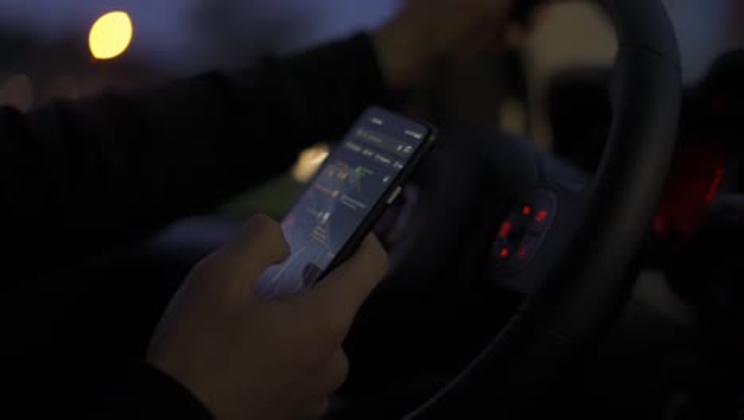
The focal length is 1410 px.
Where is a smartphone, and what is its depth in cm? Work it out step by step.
Location: (347, 198)
Edges: (269, 298), (407, 118)
Apparent span = sqrt((407 - 269)^2 + (298 - 118)^2) = 227 px
Actual span ≈ 13.9 cm
Depth = focal length * actual span / apparent span = 1410 * 13.9 / 227 = 86.3 cm
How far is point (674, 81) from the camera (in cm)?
74.2
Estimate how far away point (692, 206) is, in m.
0.880
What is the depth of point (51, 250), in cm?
102.9
